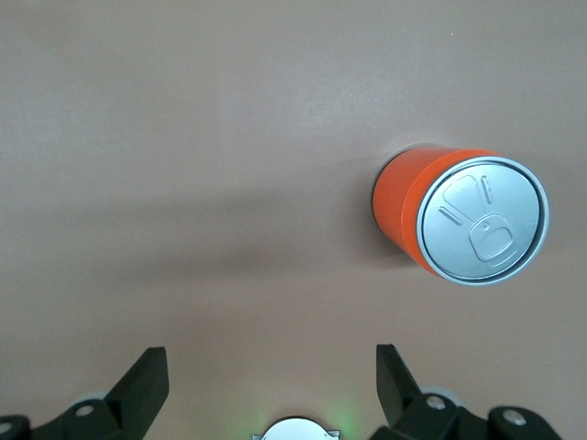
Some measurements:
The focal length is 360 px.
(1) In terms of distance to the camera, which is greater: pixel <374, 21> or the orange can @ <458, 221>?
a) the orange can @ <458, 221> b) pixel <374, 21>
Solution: b)
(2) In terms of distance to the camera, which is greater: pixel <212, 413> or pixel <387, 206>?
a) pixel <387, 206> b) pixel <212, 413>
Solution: b)
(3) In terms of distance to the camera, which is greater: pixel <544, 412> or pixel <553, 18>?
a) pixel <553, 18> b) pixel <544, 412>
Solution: b)
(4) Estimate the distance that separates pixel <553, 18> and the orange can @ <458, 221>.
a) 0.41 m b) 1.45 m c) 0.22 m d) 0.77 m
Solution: a)
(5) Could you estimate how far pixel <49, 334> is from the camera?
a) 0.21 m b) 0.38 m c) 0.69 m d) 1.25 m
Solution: c)
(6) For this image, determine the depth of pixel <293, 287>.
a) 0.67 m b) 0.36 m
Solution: a)
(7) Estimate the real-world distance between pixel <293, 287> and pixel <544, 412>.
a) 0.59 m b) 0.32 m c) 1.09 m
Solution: a)
